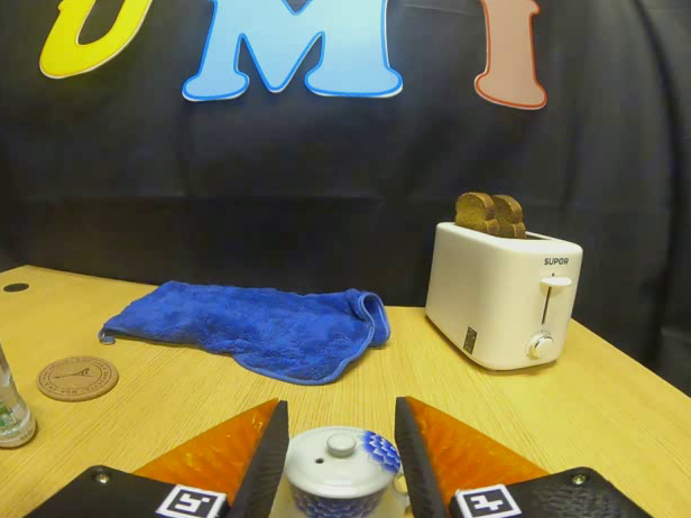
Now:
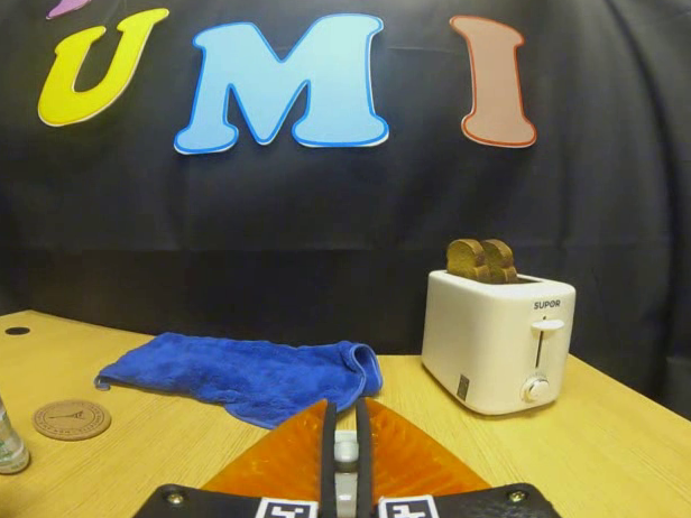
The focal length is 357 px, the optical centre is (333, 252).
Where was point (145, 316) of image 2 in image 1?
[148, 267]
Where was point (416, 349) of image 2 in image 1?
[420, 301]
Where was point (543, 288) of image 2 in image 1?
[552, 245]
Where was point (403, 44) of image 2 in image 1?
[419, 3]
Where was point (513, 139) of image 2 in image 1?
[524, 101]
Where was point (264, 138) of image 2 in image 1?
[275, 86]
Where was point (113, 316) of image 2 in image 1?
[116, 268]
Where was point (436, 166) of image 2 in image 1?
[447, 122]
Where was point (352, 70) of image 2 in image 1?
[368, 24]
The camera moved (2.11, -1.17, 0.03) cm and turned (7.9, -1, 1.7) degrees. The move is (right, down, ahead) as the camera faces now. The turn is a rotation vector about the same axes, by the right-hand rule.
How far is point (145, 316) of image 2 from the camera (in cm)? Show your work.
In image 1: (148, 267)
Lens distortion: too large to triangulate
Depth by eye ≈ 57.3 cm
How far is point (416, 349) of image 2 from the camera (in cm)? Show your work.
In image 1: (420, 301)
Lens distortion: too large to triangulate
Depth by eye ≈ 57.3 cm
